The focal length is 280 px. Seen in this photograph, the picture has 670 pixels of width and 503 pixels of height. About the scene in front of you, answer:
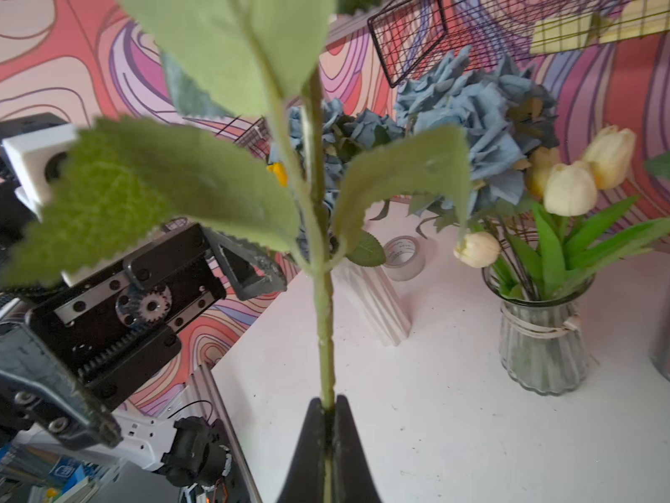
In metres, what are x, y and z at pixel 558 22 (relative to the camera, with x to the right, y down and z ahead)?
(0.209, -0.199, 0.264)

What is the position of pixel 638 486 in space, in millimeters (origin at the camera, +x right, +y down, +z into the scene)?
(338, 243, 317)

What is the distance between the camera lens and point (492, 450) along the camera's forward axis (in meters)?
0.393

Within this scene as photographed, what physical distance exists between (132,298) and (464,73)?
12.42 inches

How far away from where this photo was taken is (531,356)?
370 millimetres

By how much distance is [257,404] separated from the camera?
2.085 ft

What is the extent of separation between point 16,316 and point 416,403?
49.8 cm

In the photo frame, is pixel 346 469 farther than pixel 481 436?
No

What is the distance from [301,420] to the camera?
1.838 feet

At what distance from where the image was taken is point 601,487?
0.328m

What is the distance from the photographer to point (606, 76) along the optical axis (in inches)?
15.86

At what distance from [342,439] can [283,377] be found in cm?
63.1

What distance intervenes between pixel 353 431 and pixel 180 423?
574 mm

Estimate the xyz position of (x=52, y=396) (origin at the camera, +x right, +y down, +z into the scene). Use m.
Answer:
(-0.128, 0.061, 0.125)

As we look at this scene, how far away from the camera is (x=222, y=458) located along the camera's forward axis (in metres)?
0.545

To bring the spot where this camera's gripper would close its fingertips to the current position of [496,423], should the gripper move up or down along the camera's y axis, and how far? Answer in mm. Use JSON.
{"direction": "down", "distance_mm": 182}

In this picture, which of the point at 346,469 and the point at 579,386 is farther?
the point at 579,386

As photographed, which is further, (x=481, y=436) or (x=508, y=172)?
(x=481, y=436)

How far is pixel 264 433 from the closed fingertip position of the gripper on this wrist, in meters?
0.587

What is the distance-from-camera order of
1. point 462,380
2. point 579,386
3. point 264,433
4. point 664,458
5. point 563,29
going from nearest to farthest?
point 563,29 < point 664,458 < point 579,386 < point 462,380 < point 264,433

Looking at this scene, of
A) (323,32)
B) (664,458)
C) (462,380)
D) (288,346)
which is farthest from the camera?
(288,346)

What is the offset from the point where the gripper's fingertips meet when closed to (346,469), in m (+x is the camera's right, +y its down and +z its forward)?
(0.003, -0.004, -0.031)

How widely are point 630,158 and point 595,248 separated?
0.079m

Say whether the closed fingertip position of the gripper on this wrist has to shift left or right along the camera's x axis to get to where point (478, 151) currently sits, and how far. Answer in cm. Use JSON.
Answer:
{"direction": "right", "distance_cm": 11.4}

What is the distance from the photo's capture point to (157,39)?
2.22 inches

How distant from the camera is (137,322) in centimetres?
19.3

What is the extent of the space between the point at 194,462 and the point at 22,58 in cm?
72.7
